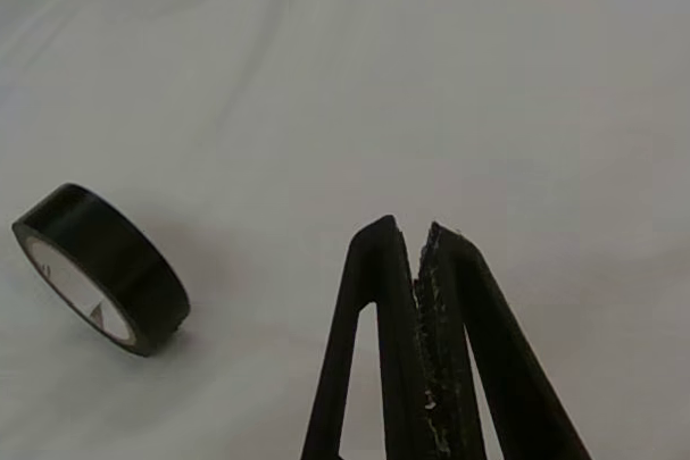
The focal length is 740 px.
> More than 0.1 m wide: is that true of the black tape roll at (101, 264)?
No.
